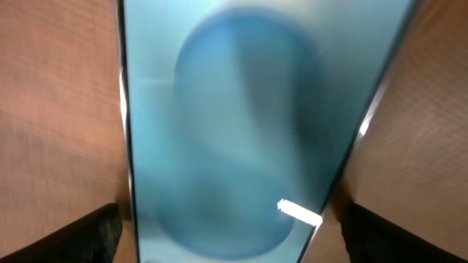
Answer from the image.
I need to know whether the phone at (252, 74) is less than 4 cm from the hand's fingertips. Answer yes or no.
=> No.
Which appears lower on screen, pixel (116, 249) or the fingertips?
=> Pixel (116, 249).
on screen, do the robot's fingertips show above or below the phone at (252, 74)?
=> Below.
